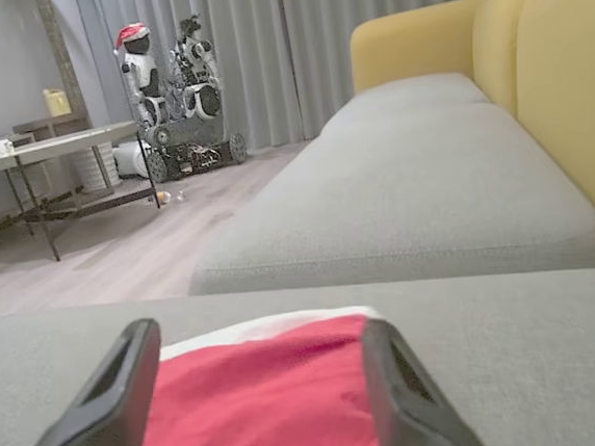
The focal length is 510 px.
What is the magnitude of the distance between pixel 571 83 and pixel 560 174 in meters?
0.183

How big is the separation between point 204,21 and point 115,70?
0.819 meters

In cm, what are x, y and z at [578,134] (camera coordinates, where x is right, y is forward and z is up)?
(43.6, 85.5, 13.4)

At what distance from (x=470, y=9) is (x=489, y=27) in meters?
0.725

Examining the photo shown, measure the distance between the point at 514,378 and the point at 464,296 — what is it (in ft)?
0.397

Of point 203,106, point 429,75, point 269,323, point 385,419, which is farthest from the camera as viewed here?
point 203,106

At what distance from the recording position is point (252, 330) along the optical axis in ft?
0.992

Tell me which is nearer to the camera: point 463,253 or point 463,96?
point 463,253

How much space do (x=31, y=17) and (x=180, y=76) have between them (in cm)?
105.9

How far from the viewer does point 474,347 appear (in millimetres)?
333

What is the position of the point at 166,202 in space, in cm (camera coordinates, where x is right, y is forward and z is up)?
(-71.2, 279.0, 11.2)

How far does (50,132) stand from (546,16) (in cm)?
265.7

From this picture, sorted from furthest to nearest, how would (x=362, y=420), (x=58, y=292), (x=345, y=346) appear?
(x=58, y=292), (x=345, y=346), (x=362, y=420)

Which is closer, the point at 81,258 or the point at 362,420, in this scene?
the point at 362,420

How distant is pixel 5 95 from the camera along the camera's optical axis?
313.6 cm

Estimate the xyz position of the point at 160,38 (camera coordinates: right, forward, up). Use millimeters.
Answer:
(-1016, 3921, 1351)

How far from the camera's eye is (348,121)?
178.8 centimetres

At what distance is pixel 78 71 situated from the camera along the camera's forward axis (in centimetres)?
375.0

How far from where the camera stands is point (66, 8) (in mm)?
3791

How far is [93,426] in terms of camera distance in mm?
76

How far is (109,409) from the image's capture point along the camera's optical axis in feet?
0.259

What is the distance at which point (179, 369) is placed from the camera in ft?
0.902

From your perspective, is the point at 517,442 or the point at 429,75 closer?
the point at 517,442
